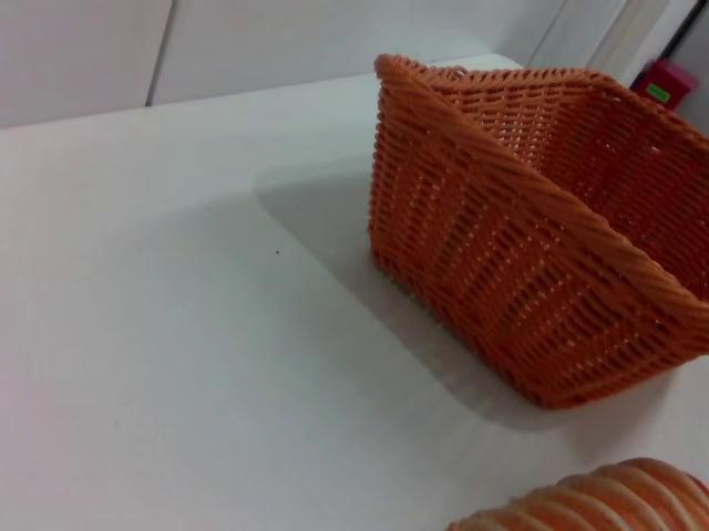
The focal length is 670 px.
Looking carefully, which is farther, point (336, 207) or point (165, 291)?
point (336, 207)

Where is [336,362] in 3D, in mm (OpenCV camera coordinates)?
(-5, 40, 287)

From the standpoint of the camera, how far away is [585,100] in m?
0.486

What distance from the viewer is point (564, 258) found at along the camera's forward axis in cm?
26.5

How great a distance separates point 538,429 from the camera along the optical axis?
1.005ft

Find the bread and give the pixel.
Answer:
(598, 502)

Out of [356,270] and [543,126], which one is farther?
[543,126]

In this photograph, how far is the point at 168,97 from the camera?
15.90 inches

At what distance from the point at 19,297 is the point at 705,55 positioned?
8.579 ft

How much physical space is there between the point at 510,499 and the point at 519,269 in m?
0.093

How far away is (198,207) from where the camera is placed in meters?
0.336

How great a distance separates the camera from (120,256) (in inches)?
11.23

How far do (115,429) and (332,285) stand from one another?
13.5 centimetres

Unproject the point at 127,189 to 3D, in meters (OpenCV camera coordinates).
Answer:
(-0.105, -0.038, 0.324)

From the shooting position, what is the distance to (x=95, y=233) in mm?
290

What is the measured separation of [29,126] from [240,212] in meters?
0.110

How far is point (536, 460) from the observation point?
0.289 metres
